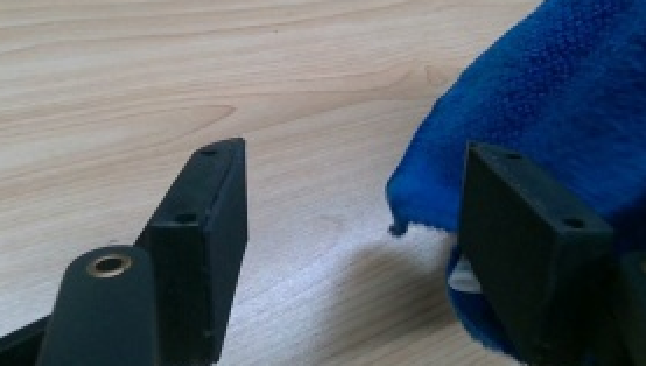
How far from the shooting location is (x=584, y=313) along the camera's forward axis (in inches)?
2.94

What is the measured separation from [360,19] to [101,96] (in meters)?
0.139

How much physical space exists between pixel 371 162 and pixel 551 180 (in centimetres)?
12.4

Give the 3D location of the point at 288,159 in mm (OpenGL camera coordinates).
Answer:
(-14, 9, -198)

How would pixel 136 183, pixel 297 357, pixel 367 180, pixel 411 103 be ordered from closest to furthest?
pixel 297 357 < pixel 136 183 < pixel 367 180 < pixel 411 103

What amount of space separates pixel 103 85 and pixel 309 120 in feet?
0.276

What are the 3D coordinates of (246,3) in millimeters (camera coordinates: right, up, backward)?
(-39, 91, -251)

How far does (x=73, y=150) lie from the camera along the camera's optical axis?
17.7cm

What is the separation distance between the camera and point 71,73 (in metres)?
0.197

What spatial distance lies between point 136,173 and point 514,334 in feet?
0.452

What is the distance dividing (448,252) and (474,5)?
18.0 cm

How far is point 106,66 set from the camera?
20.4 cm

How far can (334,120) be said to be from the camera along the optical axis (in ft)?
0.713

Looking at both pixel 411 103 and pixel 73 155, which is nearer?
pixel 73 155

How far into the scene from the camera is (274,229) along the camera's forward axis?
0.178m

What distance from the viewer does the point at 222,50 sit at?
0.227m

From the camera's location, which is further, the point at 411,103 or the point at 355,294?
the point at 411,103

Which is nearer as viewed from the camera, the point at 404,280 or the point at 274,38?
the point at 404,280

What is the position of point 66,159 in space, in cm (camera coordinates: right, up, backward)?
(-9.0, 0.8, -17.4)

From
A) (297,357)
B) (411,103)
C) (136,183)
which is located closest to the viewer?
(297,357)

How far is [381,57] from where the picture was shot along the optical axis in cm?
25.1

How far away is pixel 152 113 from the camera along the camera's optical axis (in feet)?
0.642
